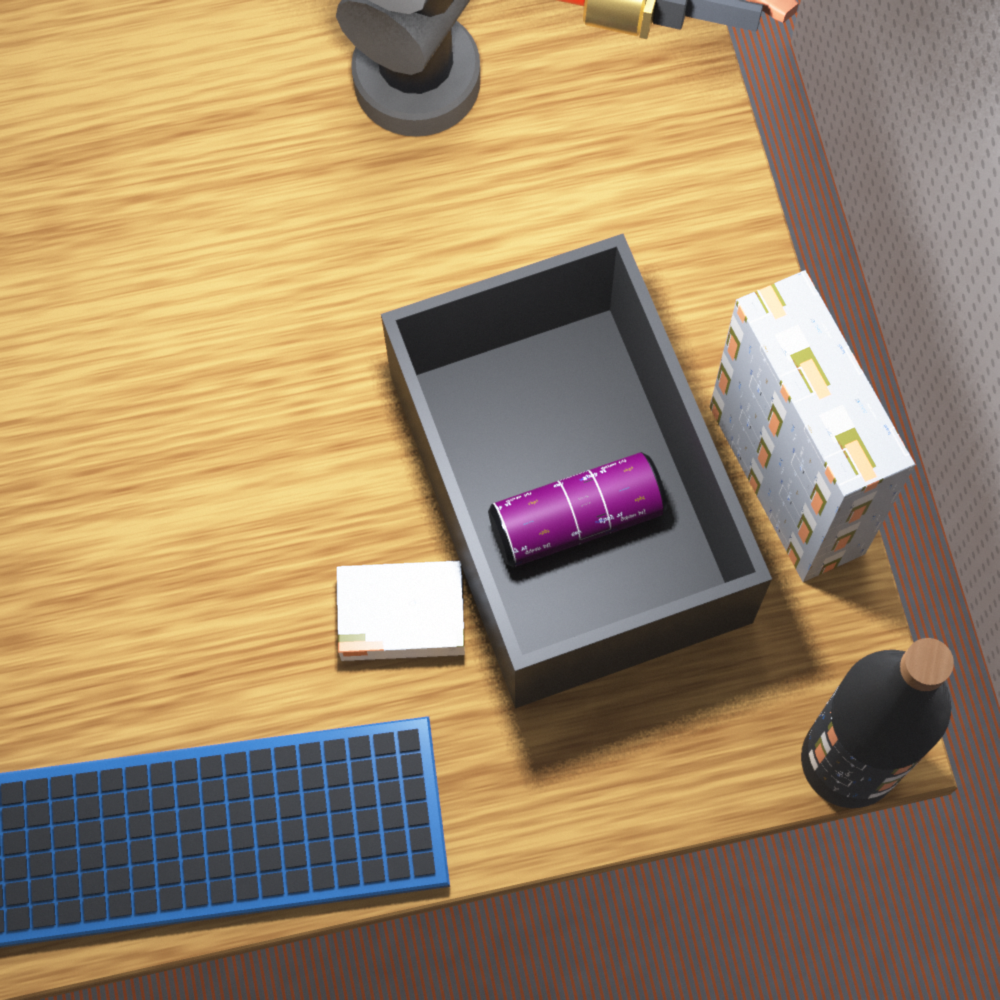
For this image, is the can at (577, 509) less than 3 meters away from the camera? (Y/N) Y.
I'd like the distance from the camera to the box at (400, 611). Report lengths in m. 1.49 meters.
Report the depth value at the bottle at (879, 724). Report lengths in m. Around 1.27 meters.
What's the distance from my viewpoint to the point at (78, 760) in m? The depth is 1.48 meters.
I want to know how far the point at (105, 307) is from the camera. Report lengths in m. The point at (105, 307) sits about 1.61 meters away.
